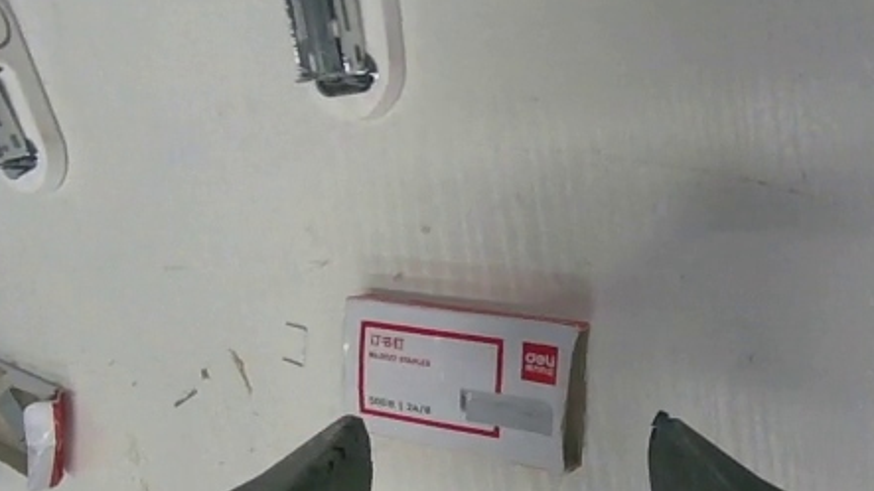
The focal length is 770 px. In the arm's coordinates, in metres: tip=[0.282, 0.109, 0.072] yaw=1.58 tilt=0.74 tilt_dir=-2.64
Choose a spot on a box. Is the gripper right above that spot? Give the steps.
Box: pixel (456, 375)
Where the gripper would land: (599, 362)
Offset right in the picture ≈ -0.035 m
Offset up in the picture ≈ -0.004 m
Picture right, in the arm's axes = (cos(yaw), sin(yaw)) = (cos(1.58), sin(1.58)) = (-0.009, 1.000)
Picture up, in the arm's axes = (-sin(yaw), cos(yaw)) = (-1.000, -0.009)
Move = offset right · picture right + offset up · picture up = -0.035 · (-0.009, 1.000) + (-0.004) · (-1.000, -0.009) = (0.004, -0.035) m
Target = tip + move = (0.282, 0.109) + (0.004, -0.035) = (0.286, 0.074) m
Length of the move = √(0.004² + (-0.035)²) = 0.035 m
Lined up (within 0.02 m)? 0.035 ≥ 0.02, so no
